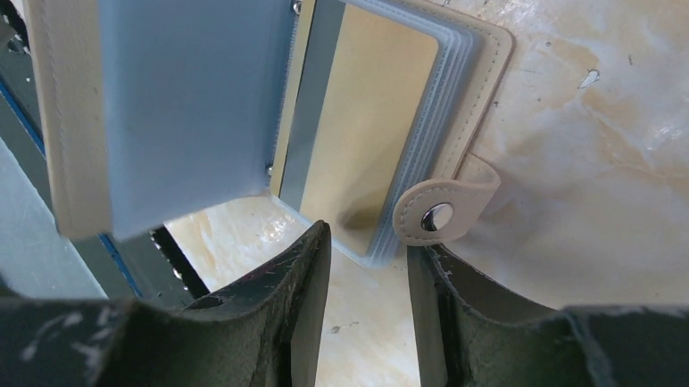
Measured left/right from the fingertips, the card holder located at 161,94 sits 6.6 centimetres left.
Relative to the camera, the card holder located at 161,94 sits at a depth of 12.4 centimetres.
